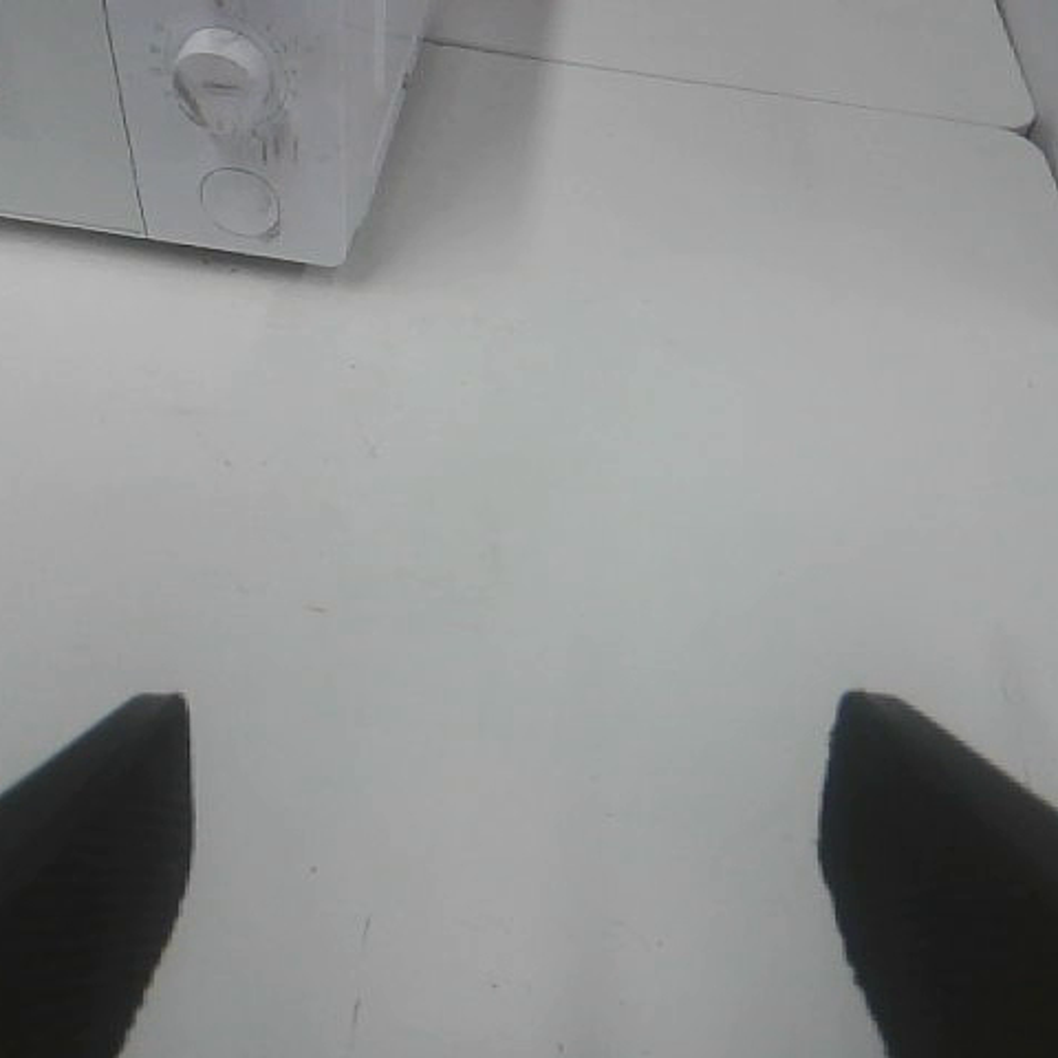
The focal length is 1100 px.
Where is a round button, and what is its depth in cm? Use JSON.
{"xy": [236, 197], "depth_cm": 49.1}
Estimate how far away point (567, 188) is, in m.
0.604
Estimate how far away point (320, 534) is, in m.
0.435
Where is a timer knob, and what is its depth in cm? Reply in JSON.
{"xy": [221, 71], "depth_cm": 42.8}
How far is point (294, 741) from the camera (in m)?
0.377
